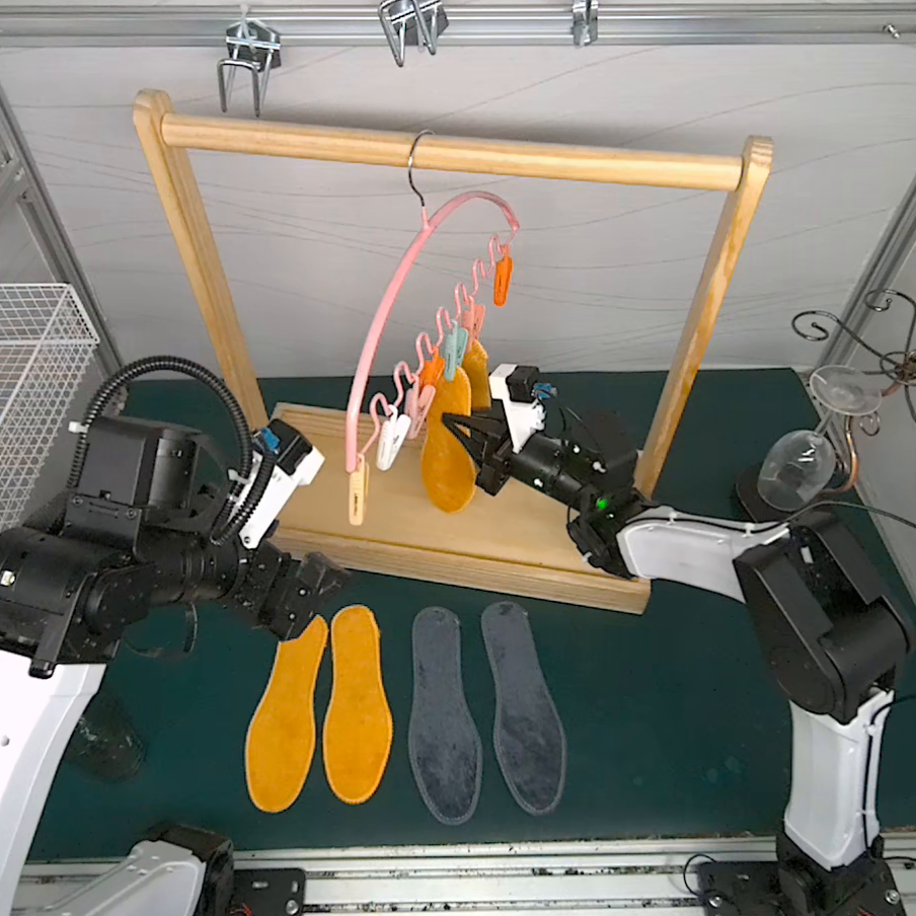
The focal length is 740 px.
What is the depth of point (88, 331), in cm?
81.3
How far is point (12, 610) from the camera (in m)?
0.399
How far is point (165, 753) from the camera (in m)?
0.850
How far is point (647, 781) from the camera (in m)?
0.837
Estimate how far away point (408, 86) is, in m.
0.902
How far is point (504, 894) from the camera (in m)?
0.766
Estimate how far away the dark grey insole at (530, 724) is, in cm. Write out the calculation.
Edge pixels: (526, 635), (533, 814)
Actual size ≈ 20.4 cm
Size in the image = sqrt((533 - 526)^2 + (814 - 635)^2) = 179 px
Depth = focal length * actual size / size in the image = 740 * 20.4 / 179 = 84.3 cm
